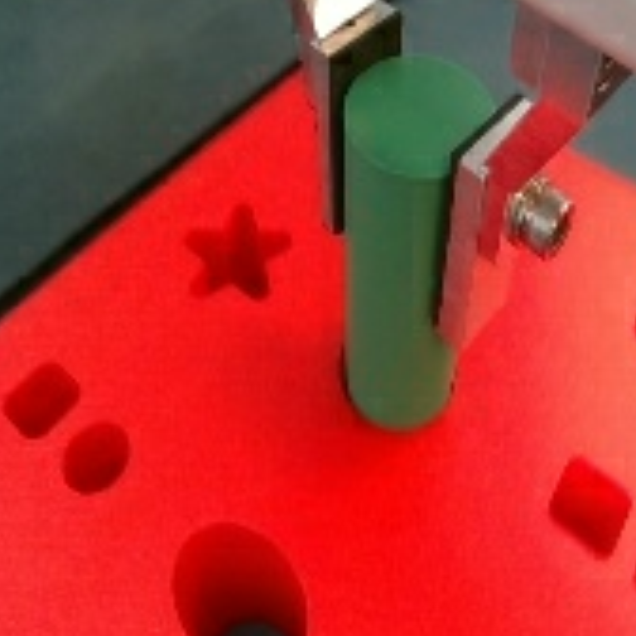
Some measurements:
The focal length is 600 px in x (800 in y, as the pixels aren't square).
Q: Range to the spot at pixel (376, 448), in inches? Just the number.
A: 6.5
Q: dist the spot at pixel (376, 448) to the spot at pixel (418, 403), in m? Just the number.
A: 0.016
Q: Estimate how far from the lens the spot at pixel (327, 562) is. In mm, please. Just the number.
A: 147
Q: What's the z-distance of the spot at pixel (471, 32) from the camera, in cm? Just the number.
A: 38.2
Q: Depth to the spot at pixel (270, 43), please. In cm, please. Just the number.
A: 35.1
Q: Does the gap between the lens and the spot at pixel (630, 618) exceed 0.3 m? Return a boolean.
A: false
